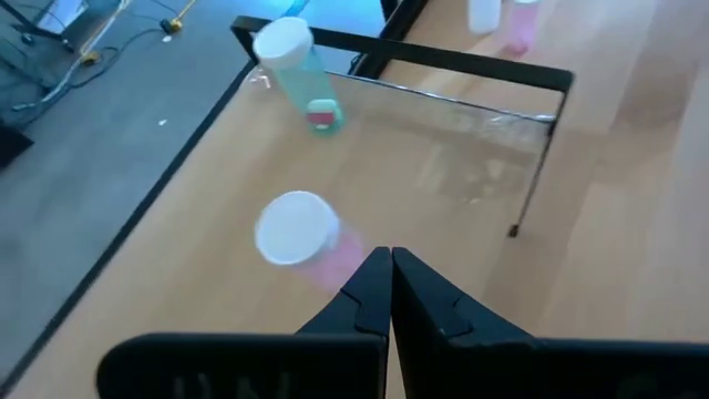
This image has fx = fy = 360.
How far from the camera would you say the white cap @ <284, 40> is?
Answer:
16.5 centimeters from the camera.
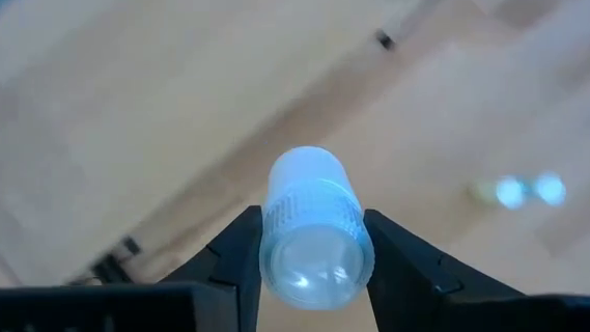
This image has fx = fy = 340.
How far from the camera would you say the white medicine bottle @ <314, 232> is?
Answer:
8.4 centimeters from the camera.
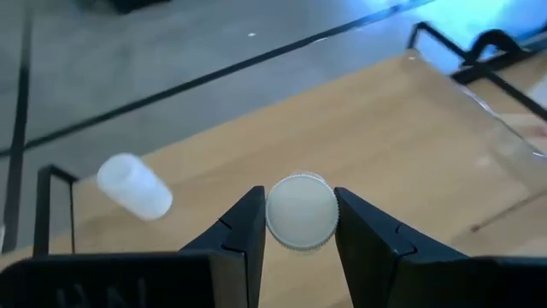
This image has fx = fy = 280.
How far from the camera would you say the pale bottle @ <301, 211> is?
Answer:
9.7 centimeters from the camera.
